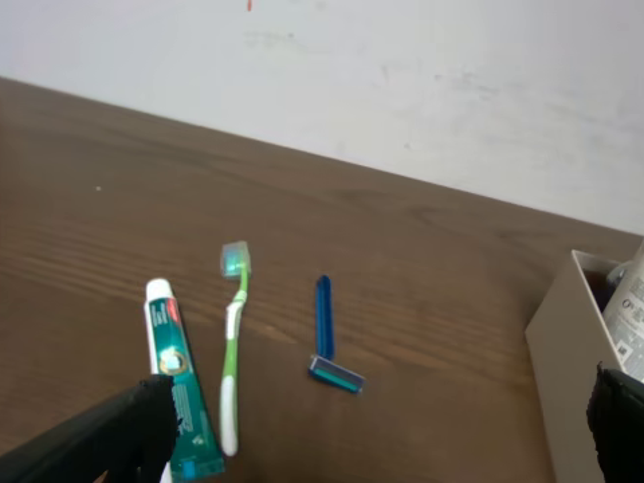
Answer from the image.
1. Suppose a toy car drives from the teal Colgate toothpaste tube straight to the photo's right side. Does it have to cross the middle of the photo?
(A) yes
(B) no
A
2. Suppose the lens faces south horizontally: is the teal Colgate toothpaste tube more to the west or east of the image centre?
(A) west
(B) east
B
